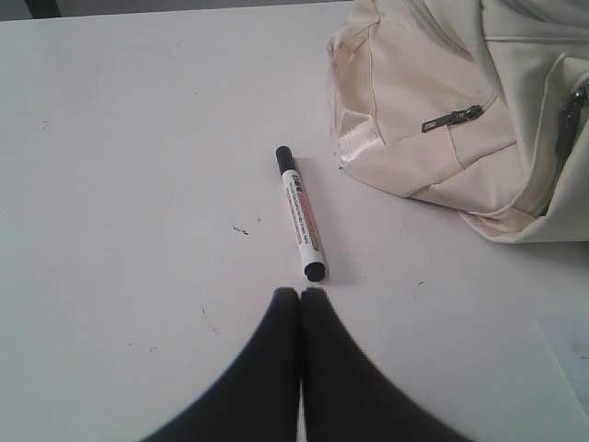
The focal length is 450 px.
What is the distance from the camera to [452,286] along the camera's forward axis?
29.2 centimetres

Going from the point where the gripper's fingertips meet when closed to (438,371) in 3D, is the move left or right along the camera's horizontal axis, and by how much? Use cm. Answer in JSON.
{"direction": "right", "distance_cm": 7.8}

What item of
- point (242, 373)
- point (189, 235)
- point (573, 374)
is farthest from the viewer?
point (189, 235)

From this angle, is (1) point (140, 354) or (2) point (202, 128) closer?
(1) point (140, 354)

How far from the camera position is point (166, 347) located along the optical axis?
0.870ft

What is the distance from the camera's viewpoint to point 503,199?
0.931 feet

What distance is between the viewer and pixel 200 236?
0.335 meters

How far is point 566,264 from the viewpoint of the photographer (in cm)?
30.5

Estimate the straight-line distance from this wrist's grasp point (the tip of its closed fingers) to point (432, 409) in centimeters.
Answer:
15.3

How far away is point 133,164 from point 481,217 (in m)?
0.292

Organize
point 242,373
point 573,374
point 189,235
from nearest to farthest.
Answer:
point 242,373 → point 573,374 → point 189,235

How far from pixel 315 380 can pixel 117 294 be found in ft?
0.829

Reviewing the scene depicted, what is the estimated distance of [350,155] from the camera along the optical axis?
1.268ft

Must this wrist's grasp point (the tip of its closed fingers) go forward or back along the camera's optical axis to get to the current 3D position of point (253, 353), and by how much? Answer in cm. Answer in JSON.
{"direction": "back", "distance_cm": 3.6}

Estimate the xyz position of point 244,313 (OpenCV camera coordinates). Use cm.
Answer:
(-3.0, 7.0, 28.1)

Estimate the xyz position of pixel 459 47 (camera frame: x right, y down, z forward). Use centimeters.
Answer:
(10.1, -9.2, 27.5)

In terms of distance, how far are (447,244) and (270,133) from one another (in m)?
0.203

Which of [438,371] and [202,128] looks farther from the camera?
[202,128]

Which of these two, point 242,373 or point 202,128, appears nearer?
point 242,373

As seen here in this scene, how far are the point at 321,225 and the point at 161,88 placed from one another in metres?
0.289

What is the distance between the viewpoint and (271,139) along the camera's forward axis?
43.3 centimetres

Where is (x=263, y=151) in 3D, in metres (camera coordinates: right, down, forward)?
(-0.027, -0.045, 0.419)

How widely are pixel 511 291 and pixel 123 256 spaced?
0.260m

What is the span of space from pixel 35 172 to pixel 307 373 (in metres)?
0.398

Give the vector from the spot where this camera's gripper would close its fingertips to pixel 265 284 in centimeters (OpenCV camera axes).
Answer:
(-1.9, 2.3, 17.9)

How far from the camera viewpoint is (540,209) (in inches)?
10.70

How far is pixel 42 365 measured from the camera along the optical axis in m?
0.260
